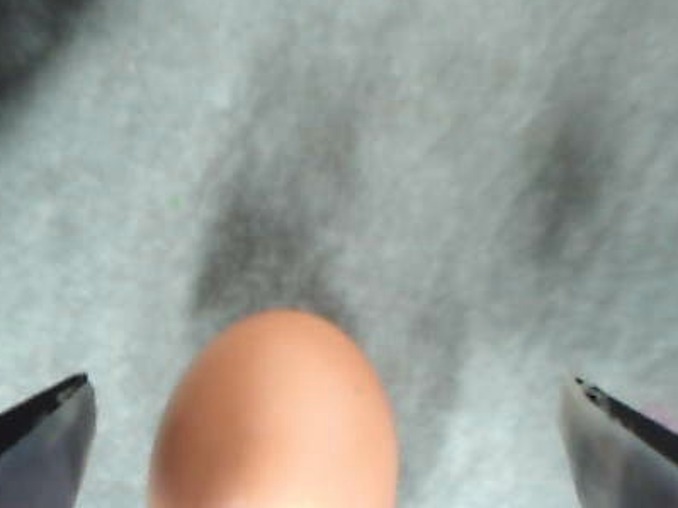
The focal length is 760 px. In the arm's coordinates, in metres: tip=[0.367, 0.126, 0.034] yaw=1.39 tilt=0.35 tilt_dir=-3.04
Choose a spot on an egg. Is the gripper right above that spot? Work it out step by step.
Egg: pixel (274, 479)
Going straight down, the gripper lands at: (340, 395)
Error right in the picture ≈ -0.008 m
Error up in the picture ≈ -0.010 m
Picture right, in the arm's axes = (cos(yaw), sin(yaw)) = (cos(1.39), sin(1.39)) = (0.180, 0.984)
Picture up, in the arm's axes = (-sin(yaw), cos(yaw)) = (-0.984, 0.180)
Move = error right × picture right + error up × picture up = -0.008 × (0.180, 0.984) + (-0.010) × (-0.984, 0.180) = (0.008, -0.010) m
Target = tip + move = (0.367, 0.126) + (0.008, -0.010) = (0.375, 0.116) m
Distance to move = √(0.008² + (-0.010)²) = 0.013 m
Lined up (within 0.02 m)? 0.013 < 0.02, so yes
